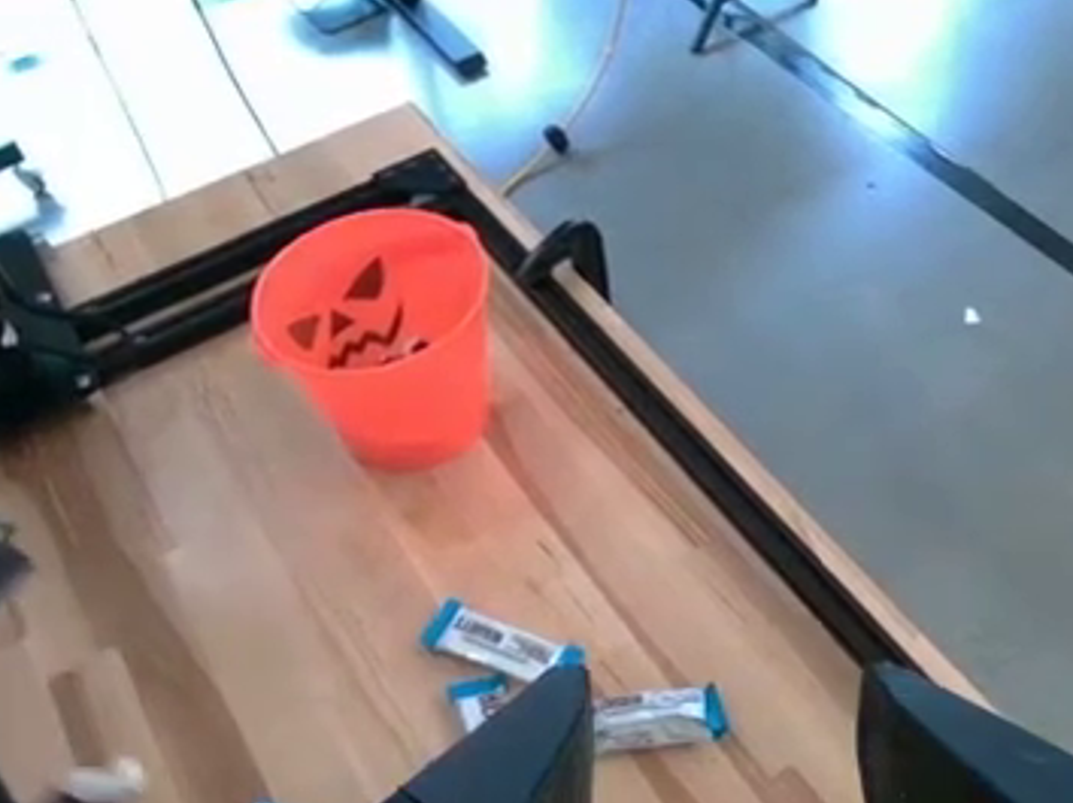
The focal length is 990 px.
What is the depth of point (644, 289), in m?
2.023
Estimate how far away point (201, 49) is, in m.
2.596
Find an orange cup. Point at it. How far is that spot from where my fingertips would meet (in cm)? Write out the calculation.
Where the fingertips would meet: at (743, 703), depth ≈ 10.9 cm
Orange cup: at (368, 295), depth ≈ 68.4 cm
Ahead = object depth - fingertip depth = 68.4 - 10.9 = 57.5 cm
Right of the fingertips ≈ -20.5 cm
Down from the fingertips ≈ -18.6 cm
Total distance = sqrt(ahead^2 + right^2 + down^2) = sqrt(57.5^2 + (-20.5)^2 + (-18.6)^2) = 63.8 cm
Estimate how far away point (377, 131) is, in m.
0.882
